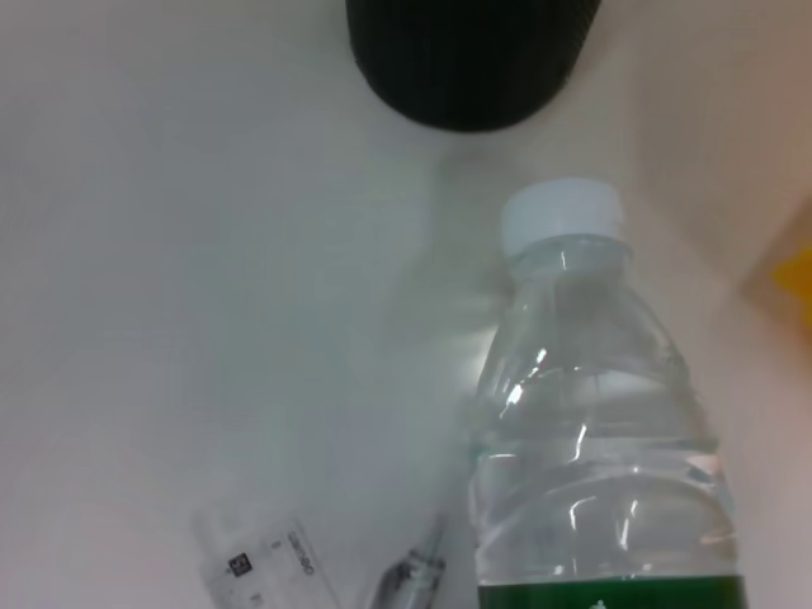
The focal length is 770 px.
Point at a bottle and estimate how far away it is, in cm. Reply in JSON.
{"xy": [454, 64], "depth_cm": 21.4}
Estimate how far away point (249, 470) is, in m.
0.230
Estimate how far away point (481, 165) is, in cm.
25.1
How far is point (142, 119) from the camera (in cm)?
25.2
